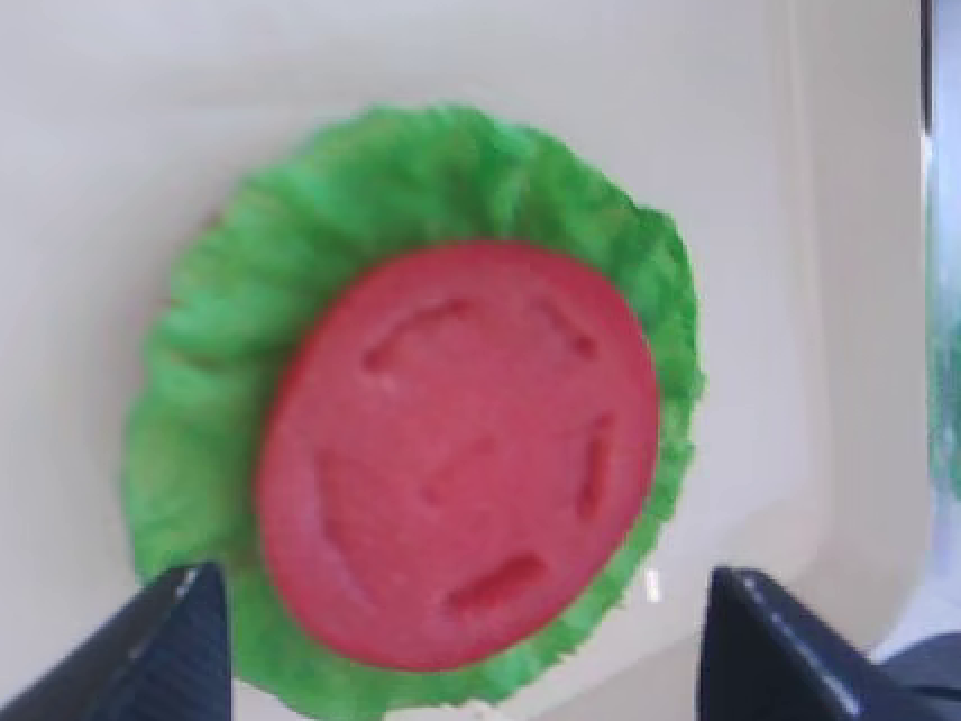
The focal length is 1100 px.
**Question:** In this picture, how far from the camera is the red tomato slice (millimetres)? Reply in plain English.
**Answer:** 191 millimetres, roughly.

**Question:** In this picture, how far from the camera is the green lettuce leaf at column 385, row 183 (millimetres)? Reply in plain English.
**Answer:** 183 millimetres, roughly.

**Question:** Looking at the image, does the green lettuce leaf at column 385, row 183 sit to the right of the end effector? Yes or no?
**Answer:** No.

**Question:** In this wrist-cam shot, should you move up or down to point straight at the green lettuce leaf at column 385, row 183? Reply in plain English.
**Answer:** Up, as the camera sees it.

